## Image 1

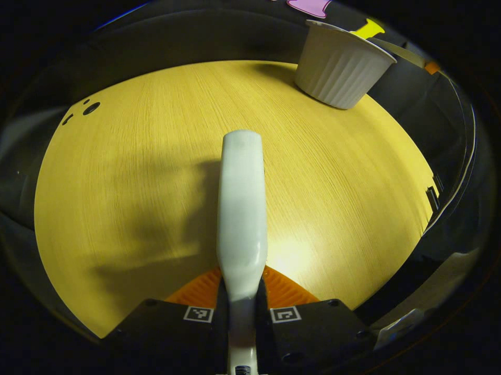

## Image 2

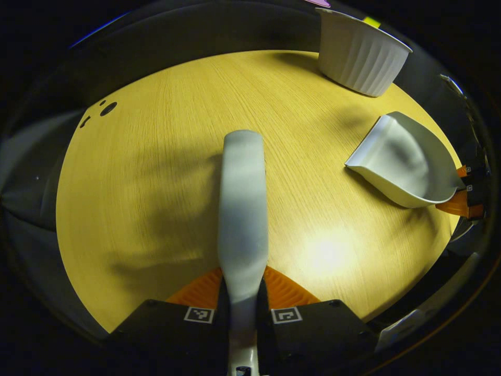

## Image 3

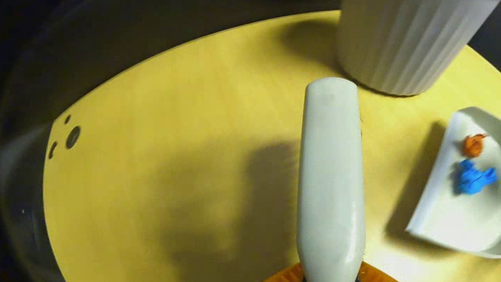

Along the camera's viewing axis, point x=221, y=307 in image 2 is 7.5 cm out.
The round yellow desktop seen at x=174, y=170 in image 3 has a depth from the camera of 25.4 cm.
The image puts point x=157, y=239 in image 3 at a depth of 21.5 cm.
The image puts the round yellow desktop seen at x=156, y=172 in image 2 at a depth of 17.7 cm.
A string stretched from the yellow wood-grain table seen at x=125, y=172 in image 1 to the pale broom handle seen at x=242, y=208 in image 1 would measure 16.2 cm.
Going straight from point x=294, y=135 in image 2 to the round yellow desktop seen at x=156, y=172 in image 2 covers 17.9 cm.
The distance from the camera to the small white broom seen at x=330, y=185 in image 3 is 10.0 cm.
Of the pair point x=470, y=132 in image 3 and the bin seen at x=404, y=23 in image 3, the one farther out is point x=470, y=132 in image 3.
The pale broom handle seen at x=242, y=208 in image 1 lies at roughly 11.5 cm from the camera.
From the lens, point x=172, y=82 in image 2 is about 25.2 cm away.
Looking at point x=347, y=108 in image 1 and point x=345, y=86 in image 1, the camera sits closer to point x=345, y=86 in image 1.
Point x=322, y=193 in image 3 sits 10.0 cm from the camera.
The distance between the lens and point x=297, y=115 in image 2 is 21.5 cm.
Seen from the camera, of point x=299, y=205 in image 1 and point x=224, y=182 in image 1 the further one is point x=299, y=205 in image 1.
